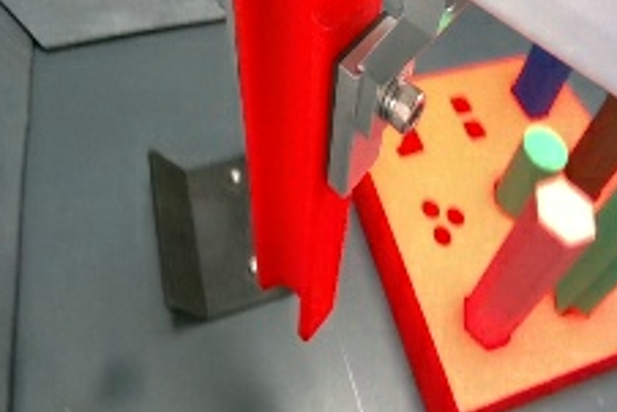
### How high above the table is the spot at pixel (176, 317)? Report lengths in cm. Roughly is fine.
0 cm.

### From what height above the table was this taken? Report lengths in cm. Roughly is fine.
33 cm.

